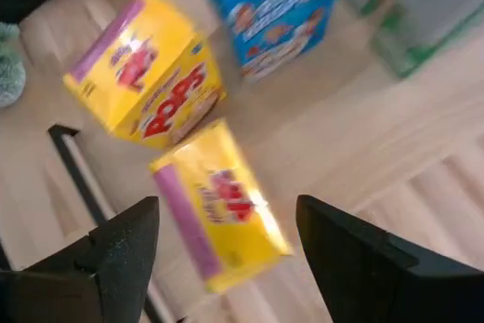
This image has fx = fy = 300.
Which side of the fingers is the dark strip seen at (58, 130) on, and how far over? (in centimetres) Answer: left by 13.8
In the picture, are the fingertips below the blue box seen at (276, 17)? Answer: Yes.
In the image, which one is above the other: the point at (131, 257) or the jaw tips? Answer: The jaw tips.
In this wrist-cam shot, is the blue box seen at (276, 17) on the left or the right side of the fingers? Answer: right
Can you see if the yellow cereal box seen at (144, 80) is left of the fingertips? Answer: Yes.
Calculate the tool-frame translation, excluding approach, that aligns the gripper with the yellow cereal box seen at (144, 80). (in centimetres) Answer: left by 3.9, up by 3.8
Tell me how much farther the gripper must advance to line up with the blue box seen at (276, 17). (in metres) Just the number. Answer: 0.102
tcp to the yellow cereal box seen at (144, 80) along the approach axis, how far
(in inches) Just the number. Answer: 2.3
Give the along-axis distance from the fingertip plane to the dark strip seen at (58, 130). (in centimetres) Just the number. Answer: 15.9
